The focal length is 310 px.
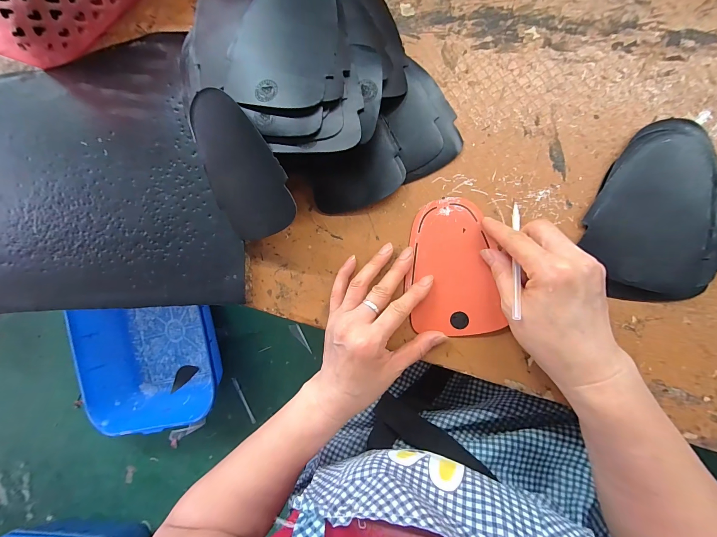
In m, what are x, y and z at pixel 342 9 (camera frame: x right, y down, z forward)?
(-0.015, -0.237, 0.280)

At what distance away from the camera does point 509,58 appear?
0.971ft

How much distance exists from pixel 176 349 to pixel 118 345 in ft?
0.702

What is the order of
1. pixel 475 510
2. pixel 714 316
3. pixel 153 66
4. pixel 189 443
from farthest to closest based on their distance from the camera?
pixel 189 443
pixel 153 66
pixel 714 316
pixel 475 510

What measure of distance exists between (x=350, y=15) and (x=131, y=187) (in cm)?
30.1

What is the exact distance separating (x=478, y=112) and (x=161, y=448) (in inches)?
58.50

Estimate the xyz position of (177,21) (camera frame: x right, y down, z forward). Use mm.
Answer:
(-220, -301, 373)

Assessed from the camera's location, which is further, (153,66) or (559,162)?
(153,66)

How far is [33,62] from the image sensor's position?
37.2cm

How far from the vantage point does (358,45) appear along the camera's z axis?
0.280 metres

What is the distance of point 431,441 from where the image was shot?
348mm

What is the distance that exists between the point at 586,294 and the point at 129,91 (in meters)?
0.519

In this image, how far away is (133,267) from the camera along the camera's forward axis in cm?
35.8

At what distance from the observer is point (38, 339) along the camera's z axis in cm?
125.8

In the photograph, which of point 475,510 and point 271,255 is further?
point 271,255

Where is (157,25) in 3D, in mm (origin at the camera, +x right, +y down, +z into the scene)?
(-245, -297, 374)

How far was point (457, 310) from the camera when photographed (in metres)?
0.302

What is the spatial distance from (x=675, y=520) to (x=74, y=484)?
1.884m

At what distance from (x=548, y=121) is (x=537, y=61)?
0.194ft

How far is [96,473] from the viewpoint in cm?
126.3

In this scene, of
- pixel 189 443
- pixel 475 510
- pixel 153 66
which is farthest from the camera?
pixel 189 443

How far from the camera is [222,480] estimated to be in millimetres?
310

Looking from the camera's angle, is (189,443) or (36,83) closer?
(36,83)
